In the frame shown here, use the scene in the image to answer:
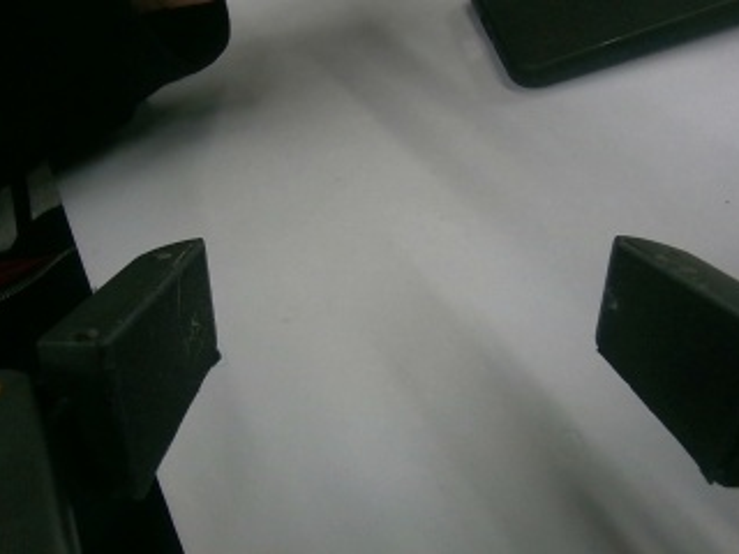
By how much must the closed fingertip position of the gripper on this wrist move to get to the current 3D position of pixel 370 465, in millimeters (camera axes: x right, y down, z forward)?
(-9, 45, 24)

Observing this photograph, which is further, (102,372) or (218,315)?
(218,315)

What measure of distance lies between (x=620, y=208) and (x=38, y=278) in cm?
23.8

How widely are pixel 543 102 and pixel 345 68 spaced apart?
0.312 feet

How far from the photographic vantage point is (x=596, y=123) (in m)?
0.18

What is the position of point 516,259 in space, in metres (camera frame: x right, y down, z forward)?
(0.046, -0.005, 0.158)

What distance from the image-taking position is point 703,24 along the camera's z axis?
0.19 meters

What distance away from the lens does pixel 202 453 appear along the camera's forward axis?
0.497 feet

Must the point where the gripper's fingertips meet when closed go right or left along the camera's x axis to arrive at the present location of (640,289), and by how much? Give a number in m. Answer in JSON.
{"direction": "right", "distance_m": 0.037}

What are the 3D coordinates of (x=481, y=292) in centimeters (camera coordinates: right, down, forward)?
(3.5, 0.5, 15.6)

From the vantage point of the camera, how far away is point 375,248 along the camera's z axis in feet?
0.58

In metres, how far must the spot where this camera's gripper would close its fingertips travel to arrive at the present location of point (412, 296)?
0.05

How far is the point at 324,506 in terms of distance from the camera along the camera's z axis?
0.440 ft

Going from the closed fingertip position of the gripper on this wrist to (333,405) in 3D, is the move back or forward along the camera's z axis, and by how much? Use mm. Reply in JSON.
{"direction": "forward", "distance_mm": 37}

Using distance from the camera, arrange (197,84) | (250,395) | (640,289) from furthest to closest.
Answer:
(197,84) → (250,395) → (640,289)

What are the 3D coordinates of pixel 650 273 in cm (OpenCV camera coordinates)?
(4.7, -0.1, 8.3)

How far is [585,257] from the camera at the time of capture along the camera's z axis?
0.500 feet

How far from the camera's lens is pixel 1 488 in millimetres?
52

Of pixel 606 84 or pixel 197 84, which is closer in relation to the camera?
pixel 606 84

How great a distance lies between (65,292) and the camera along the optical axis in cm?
21.8

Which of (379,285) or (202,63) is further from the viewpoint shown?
(202,63)

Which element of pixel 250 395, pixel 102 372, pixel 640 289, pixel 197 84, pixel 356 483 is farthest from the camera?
pixel 197 84

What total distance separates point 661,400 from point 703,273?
2.2 cm

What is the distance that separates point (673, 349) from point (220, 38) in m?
0.22

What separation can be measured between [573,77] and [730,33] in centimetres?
5.8

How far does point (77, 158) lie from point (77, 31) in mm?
76

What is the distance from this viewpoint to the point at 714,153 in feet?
0.53
